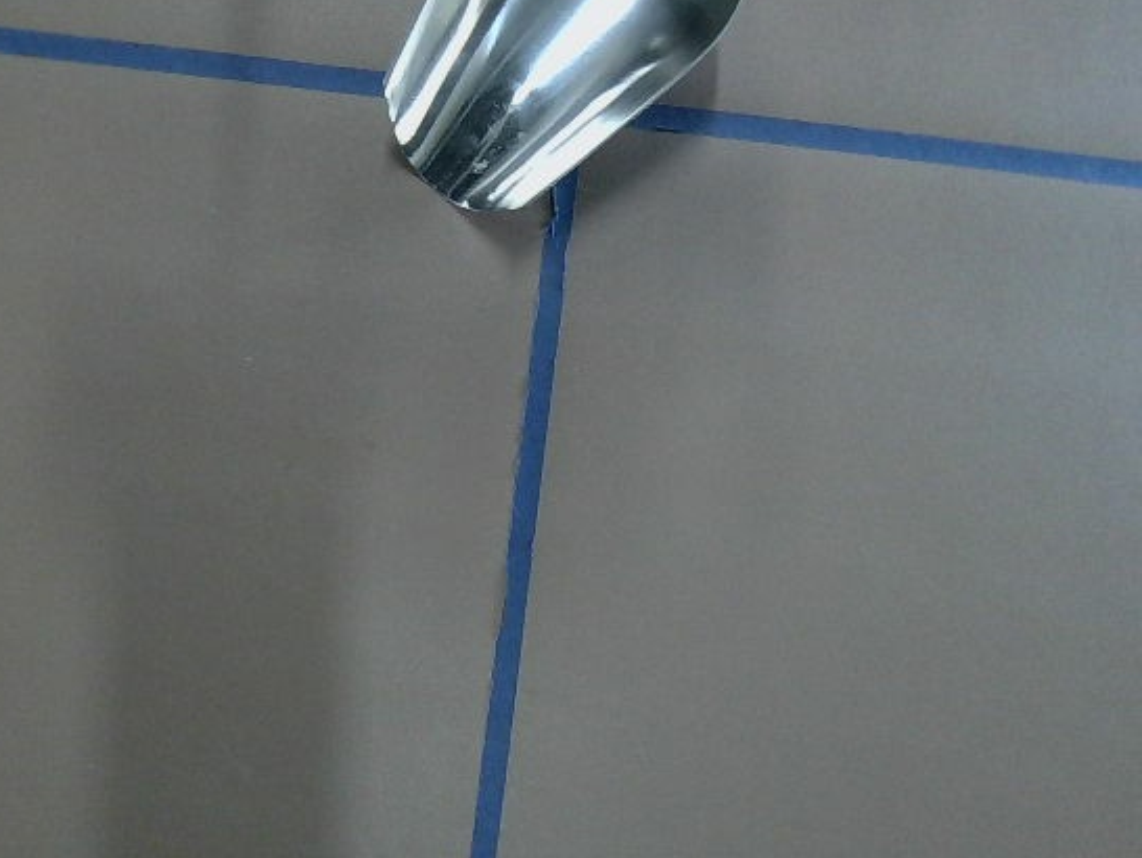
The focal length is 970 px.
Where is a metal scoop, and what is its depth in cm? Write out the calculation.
Position in the image: (563, 17)
Endpoints: (400, 56), (701, 56)
Apparent span = 701 - 400 = 301 px
Actual span ≈ 10.7 cm
Distance = focal length · actual span / apparent span = 970 · 10.7 / 301 = 34.5 cm
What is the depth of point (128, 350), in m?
0.371
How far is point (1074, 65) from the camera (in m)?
0.369
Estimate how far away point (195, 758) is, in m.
0.373
